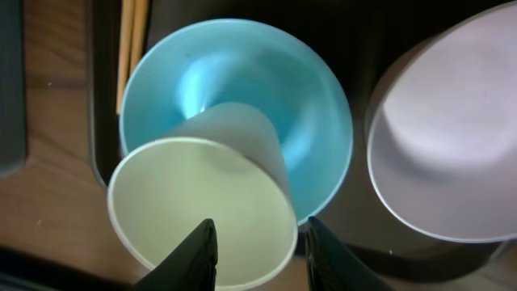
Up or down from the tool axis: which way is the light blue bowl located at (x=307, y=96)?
Up

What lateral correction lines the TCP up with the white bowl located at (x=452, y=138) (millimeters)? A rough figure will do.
Right by 128 mm

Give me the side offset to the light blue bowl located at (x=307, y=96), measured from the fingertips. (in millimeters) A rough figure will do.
Right by 31 mm

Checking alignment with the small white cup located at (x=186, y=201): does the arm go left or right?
Left

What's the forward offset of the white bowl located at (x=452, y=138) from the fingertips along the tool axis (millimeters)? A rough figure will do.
About 85 mm

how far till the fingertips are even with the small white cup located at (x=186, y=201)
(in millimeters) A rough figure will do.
About 41 mm

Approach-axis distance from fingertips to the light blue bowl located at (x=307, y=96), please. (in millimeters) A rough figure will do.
About 87 mm

